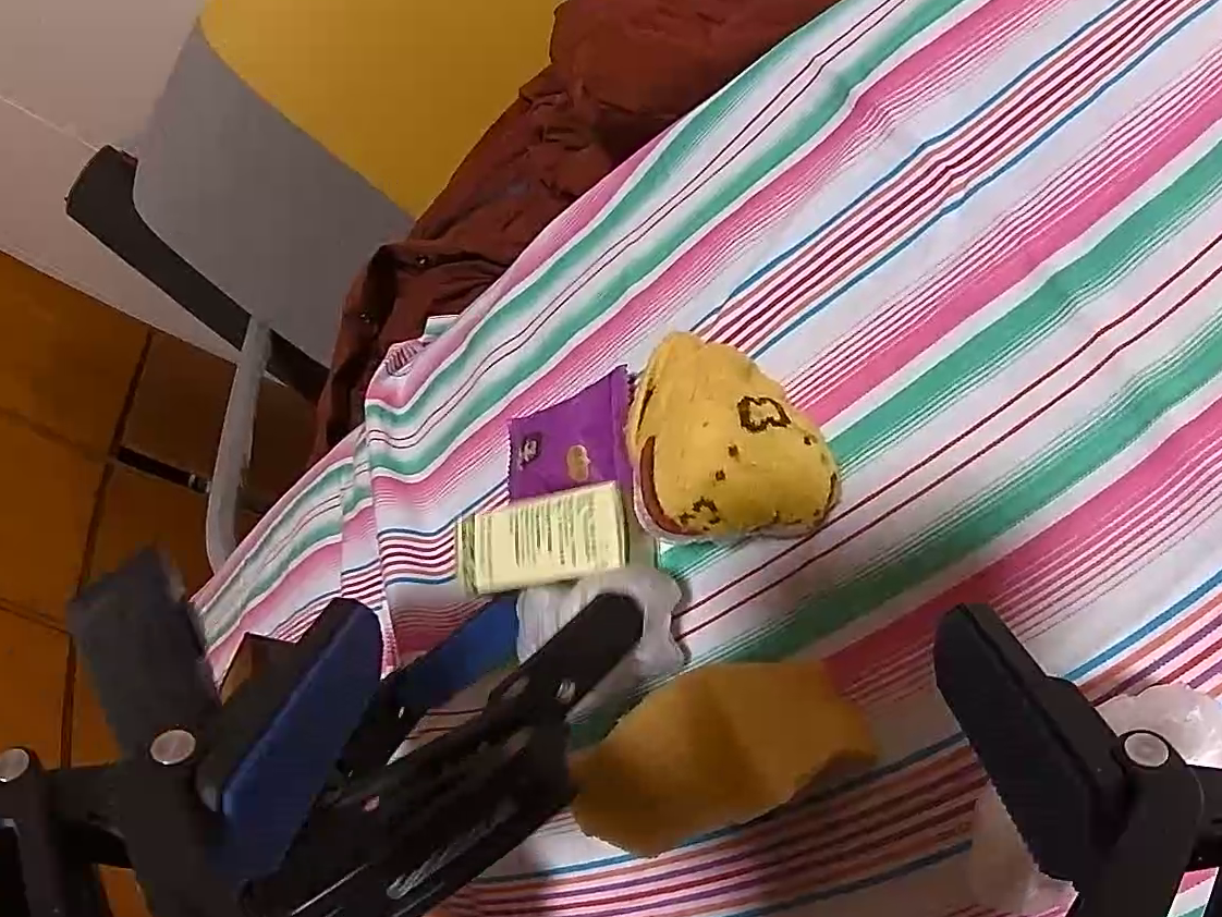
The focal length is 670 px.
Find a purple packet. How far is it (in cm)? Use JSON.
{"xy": [570, 442], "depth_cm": 26.0}
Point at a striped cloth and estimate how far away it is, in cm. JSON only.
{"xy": [1126, 241], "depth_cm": 16.3}
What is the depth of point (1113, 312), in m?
0.161
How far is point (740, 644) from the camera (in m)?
0.207
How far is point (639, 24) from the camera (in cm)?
31.9
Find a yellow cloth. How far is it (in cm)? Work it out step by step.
Pixel: (721, 452)
Edges: (727, 345), (736, 532)
Apparent size = √((736 - 727)² + (532 - 345)²) = 187 px
Real size ≈ 5.3 cm
Depth = focal length × real size / apparent size = 670 × 5.3 / 187 = 19.0 cm
